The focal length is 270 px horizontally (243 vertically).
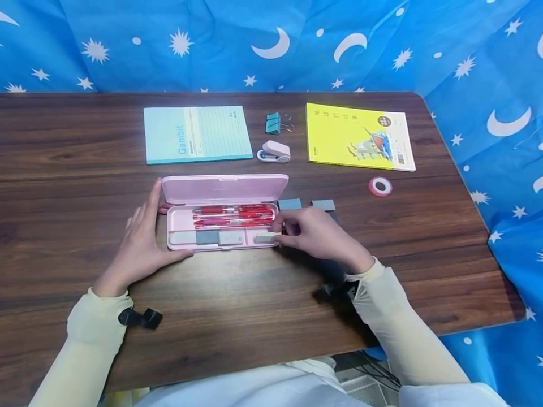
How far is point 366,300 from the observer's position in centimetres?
39.9

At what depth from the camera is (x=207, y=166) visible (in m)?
0.525

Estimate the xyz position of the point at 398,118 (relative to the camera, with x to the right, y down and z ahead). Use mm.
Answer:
(293, -222, 675)

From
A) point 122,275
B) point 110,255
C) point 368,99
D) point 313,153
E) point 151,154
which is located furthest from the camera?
point 368,99

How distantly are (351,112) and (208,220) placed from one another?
0.440m

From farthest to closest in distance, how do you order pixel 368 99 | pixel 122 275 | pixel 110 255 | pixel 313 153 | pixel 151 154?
pixel 368 99 → pixel 313 153 → pixel 151 154 → pixel 110 255 → pixel 122 275

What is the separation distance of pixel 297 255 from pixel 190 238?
0.196m

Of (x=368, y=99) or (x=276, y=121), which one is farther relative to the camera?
(x=368, y=99)

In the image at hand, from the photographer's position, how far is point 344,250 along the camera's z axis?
1.321ft

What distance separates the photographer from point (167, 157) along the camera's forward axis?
509mm

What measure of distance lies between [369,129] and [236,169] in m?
0.332

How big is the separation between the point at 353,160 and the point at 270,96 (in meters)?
0.251

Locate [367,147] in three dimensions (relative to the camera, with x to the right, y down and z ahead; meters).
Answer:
(0.207, -0.137, 0.625)

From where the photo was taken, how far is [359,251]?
1.343 feet

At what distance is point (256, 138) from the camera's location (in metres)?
0.580

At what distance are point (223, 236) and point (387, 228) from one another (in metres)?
0.328

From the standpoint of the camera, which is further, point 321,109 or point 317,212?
point 321,109

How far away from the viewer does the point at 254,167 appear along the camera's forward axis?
548mm

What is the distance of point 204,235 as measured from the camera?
0.459 meters

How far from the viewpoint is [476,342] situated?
640 millimetres

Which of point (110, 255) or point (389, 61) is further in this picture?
point (389, 61)

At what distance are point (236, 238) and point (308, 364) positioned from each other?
1.105 ft

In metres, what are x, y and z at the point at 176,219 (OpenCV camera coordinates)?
(-0.168, 0.031, 0.466)
